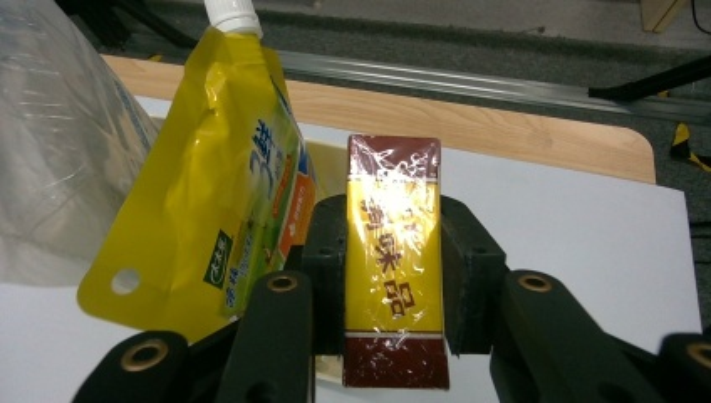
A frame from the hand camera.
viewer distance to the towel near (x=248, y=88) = Not visible
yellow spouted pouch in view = Yep
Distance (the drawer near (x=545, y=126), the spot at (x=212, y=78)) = No drawer in this image
